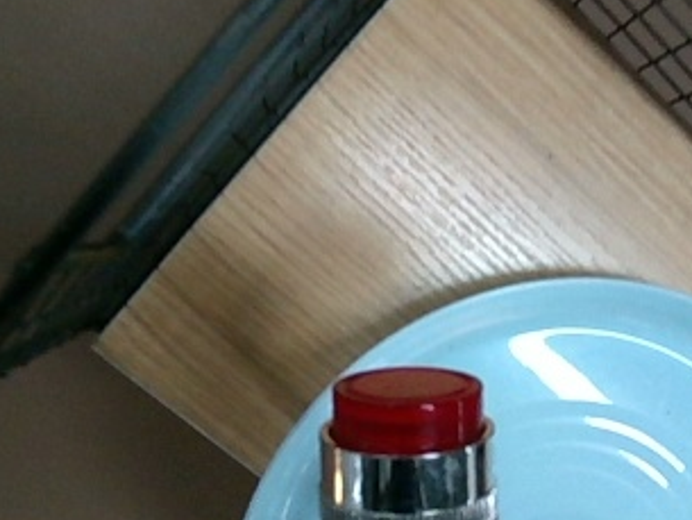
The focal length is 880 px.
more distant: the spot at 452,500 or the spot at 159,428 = spot at 159,428
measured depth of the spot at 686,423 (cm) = 24.1
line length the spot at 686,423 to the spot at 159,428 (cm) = 24.5
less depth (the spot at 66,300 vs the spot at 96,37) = spot at 66,300
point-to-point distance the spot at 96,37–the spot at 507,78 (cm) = 21.7
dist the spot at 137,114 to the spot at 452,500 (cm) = 30.2
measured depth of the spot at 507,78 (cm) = 24.0
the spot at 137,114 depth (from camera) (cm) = 39.6
